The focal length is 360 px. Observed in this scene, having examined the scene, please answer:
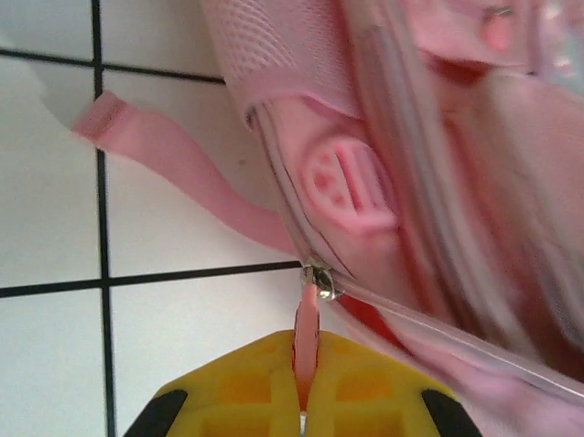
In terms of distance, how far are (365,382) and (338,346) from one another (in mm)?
12

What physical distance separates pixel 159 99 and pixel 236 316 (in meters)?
0.117

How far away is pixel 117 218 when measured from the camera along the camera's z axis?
0.166 meters

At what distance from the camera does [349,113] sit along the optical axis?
0.159m

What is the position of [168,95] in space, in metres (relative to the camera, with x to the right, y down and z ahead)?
(-0.063, -0.063, 0.184)

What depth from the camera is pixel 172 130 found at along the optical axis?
0.596ft

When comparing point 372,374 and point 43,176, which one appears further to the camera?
point 43,176

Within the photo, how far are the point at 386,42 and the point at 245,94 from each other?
2.69 inches

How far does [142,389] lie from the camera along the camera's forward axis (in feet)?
0.532

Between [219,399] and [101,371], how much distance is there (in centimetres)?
12.2

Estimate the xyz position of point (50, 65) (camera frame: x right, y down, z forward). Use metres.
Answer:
(-0.109, -0.069, 0.162)

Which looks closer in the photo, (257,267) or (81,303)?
(81,303)

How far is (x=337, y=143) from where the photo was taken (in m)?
0.149

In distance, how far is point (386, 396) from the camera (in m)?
0.066

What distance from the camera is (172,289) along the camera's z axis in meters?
0.173

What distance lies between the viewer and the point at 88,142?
6.49 inches

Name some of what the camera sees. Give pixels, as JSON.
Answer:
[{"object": "metal slider", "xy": [319, 278]}]

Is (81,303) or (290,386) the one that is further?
(81,303)
